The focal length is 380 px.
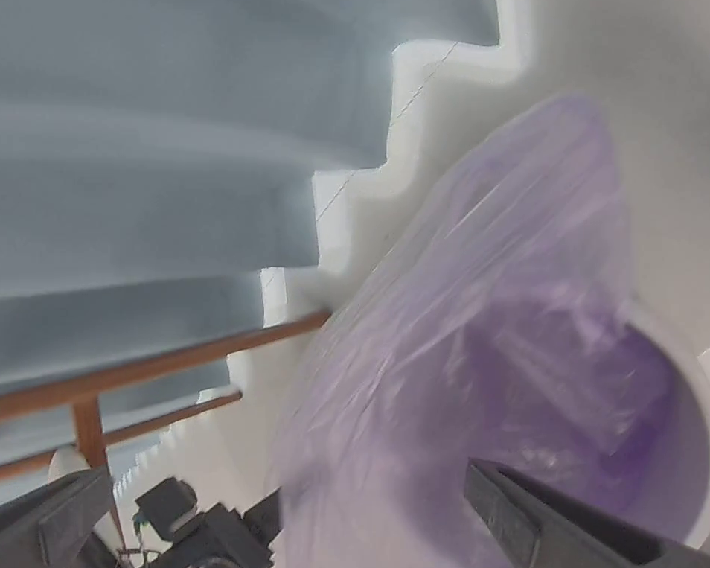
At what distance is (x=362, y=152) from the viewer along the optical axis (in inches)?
17.61

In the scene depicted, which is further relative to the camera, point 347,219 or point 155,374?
point 347,219

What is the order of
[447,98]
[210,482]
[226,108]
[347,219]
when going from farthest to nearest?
[210,482], [347,219], [447,98], [226,108]

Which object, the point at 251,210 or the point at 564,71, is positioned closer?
the point at 564,71

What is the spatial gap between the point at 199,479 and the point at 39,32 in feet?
3.953

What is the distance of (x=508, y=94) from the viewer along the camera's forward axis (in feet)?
1.402

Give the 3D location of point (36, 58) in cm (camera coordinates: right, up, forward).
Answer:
(-18.9, 14.2, 16.6)

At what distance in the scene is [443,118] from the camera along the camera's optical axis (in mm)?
485

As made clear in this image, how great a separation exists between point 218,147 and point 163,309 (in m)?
0.324

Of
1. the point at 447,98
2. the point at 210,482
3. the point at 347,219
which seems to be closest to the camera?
the point at 447,98

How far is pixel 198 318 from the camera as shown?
60.3 cm

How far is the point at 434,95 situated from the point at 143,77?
1.244 feet

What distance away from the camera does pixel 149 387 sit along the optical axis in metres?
0.655

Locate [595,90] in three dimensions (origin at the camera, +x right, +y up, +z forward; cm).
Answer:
(26.7, 20.6, 36.8)

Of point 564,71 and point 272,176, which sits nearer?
point 564,71

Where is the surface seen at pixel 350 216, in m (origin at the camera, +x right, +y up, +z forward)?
(-0.006, 0.105, 0.594)

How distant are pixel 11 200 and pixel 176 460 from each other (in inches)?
44.87

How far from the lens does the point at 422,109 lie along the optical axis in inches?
19.69

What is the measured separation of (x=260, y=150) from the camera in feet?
1.186

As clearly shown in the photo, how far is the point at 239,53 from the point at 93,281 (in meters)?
0.264

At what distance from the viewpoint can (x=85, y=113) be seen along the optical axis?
19.6 centimetres

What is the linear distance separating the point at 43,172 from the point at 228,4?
0.230 metres

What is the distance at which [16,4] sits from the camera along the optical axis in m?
0.147
